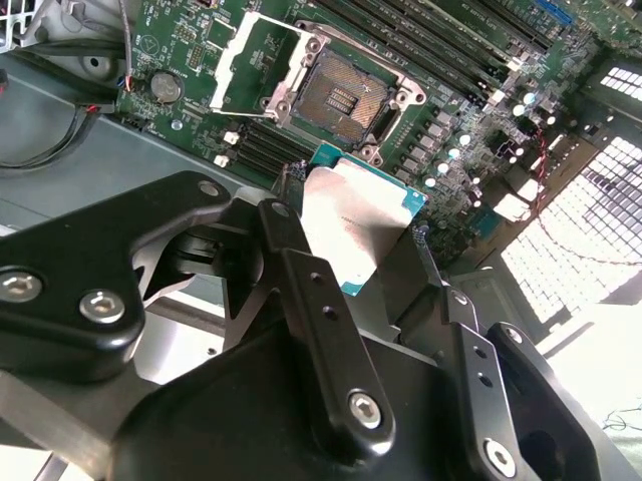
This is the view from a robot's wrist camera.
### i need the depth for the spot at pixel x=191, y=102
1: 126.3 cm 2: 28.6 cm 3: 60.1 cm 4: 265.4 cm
2: 28.6 cm

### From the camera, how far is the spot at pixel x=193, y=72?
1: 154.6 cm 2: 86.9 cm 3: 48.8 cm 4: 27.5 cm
4: 27.5 cm

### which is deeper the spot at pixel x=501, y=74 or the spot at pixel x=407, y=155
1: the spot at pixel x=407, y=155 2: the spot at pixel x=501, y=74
1: the spot at pixel x=407, y=155

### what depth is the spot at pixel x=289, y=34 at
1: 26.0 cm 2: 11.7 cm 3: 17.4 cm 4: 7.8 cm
1: 26.0 cm

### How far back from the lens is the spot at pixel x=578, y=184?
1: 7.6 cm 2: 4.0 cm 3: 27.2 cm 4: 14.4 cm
3: 27.2 cm

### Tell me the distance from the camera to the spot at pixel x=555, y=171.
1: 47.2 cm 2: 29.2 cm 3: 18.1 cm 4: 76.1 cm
2: 29.2 cm

